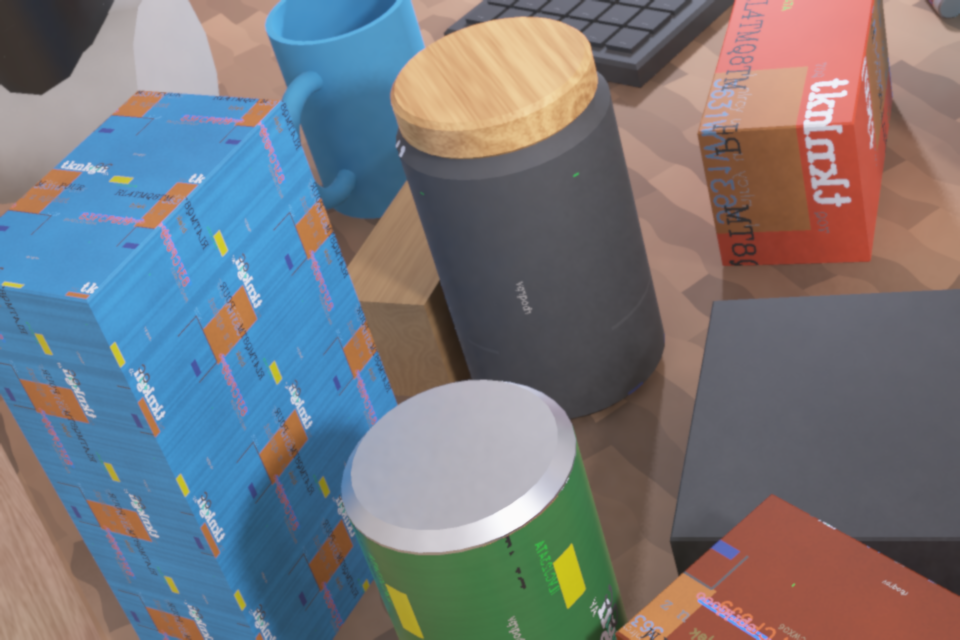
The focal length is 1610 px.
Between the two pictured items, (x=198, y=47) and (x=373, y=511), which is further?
(x=198, y=47)

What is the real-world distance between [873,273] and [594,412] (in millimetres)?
129

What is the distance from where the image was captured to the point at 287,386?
52.2 cm

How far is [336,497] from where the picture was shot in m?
0.55

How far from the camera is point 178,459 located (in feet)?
1.57

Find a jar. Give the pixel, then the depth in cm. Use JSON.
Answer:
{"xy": [530, 211], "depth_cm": 55.6}

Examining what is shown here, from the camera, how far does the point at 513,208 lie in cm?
55.5

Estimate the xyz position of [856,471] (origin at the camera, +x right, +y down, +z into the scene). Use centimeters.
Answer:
(11.5, 4.6, 49.3)

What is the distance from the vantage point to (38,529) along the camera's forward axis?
1.70 m

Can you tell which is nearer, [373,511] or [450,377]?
[373,511]

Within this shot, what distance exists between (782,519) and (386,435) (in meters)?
0.11

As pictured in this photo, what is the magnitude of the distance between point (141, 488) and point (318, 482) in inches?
2.74

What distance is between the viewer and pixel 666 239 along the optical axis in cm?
69.8

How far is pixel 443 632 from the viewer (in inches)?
17.24

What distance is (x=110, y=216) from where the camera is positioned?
0.47 metres

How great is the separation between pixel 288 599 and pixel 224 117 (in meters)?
0.16

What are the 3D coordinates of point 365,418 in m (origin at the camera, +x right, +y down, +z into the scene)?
(-0.040, 0.034, 0.563)

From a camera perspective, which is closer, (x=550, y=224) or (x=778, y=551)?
(x=778, y=551)
